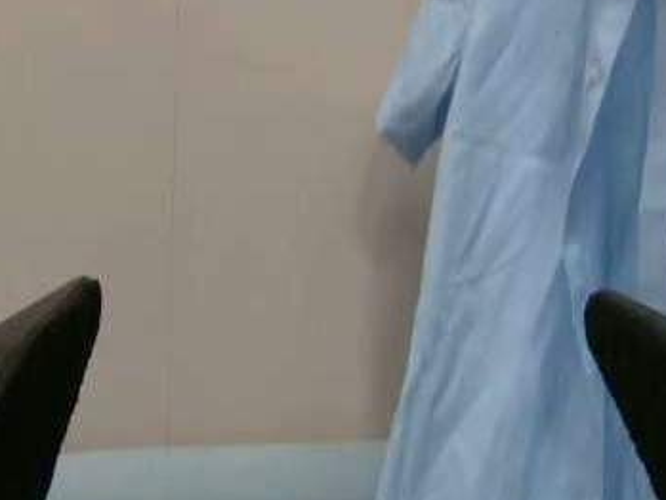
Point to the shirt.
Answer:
(638, 287)

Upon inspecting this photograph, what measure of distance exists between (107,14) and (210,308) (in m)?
0.259

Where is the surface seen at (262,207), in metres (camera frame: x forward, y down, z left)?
(0.716, -0.037, 0.083)

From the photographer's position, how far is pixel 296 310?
73.3 centimetres

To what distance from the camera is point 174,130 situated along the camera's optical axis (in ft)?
2.223

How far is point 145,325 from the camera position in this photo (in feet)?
2.197

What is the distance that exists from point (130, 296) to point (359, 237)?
0.275 m

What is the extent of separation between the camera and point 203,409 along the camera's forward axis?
27.31 inches

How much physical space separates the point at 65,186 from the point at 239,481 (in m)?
0.292

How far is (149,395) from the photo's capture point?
67.2cm

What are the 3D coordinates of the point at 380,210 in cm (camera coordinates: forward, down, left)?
(76.9, -3.5, -5.7)

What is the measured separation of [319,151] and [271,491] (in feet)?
0.997

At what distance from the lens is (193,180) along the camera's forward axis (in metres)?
0.686

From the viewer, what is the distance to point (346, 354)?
2.477ft

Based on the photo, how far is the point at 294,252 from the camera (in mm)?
731
